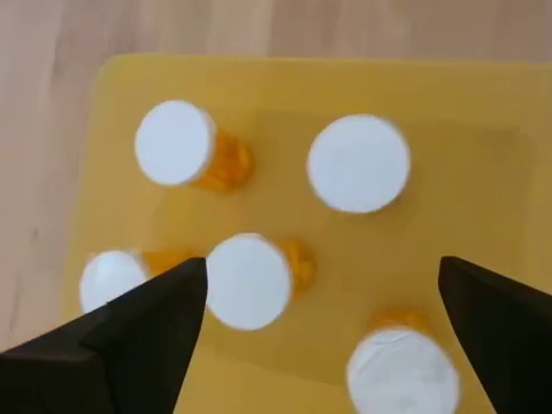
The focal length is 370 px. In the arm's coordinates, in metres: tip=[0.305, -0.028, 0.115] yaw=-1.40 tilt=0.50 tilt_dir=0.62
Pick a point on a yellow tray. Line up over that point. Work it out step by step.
Yellow tray: pixel (510, 127)
Going straight down, the gripper lands at: (356, 261)
Error right in the picture ≈ 0.089 m
Error up in the picture ≈ 0.076 m
Picture right, in the arm's axes = (cos(yaw), sin(yaw)) = (cos(-1.40), sin(-1.40)) = (0.170, -0.985)
Picture up, in the arm's axes = (-sin(yaw), cos(yaw)) = (0.985, 0.170)
Move = error right × picture right + error up × picture up = 0.089 × (0.170, -0.985) + 0.076 × (0.985, 0.170) = (0.090, -0.075) m
New position = tip + move = (0.305, -0.028) + (0.090, -0.075) = (0.395, -0.103) m
Distance to move = √(0.090² + (-0.075)²) = 0.117 m
Lined up before the move (within 0.02 m)? 0.117 ≥ 0.02, so no
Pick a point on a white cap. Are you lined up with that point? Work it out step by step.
White cap: pixel (359, 162)
Going straight down, the gripper lands at: (356, 261)
Error right in the picture ≈ 0.007 m
Error up in the picture ≈ 0.046 m
Picture right, in the arm's axes = (cos(yaw), sin(yaw)) = (cos(-1.40), sin(-1.40)) = (0.170, -0.985)
Picture up, in the arm's axes = (-sin(yaw), cos(yaw)) = (0.985, 0.170)
Move = error right × picture right + error up × picture up = 0.007 × (0.170, -0.985) + 0.046 × (0.985, 0.170) = (0.046, 0.001) m
New position = tip + move = (0.305, -0.028) + (0.046, 0.001) = (0.351, -0.027) m
Distance to move = √(0.046² + 0.001²) = 0.046 m
Lined up (within 0.02 m)? 0.046 ≥ 0.02, so no
